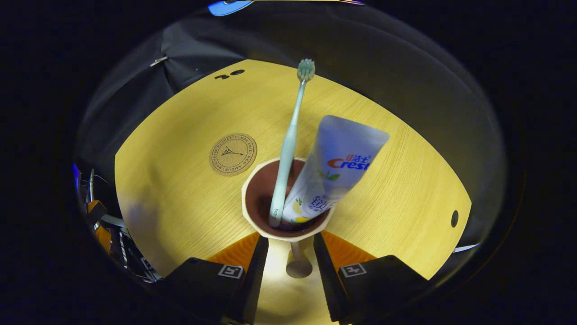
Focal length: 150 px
1. how far is the surface at (409, 127) from the surface at (332, 229) in real life
Roughly is fine.
350 mm.
2. Camera-wise, the surface at (237, 228) or the surface at (182, 129), which is closer?
The surface at (237, 228).
3. So how far away from us is the surface at (363, 264) in this picture? Roughly is fine.
61 mm.
4. am i right that the surface at (375, 175) is further from camera than the surface at (409, 127)
No.
5. How far off is the surface at (332, 229) from whoever took this picture? Roughly is fine.
186 mm.
6. Estimate the true distance between the surface at (375, 175) and the surface at (237, 228). Roughly is fine.
246 mm.
7. How much distance separates the camera from the surface at (316, 76)? Roughly is fine.
371 mm.
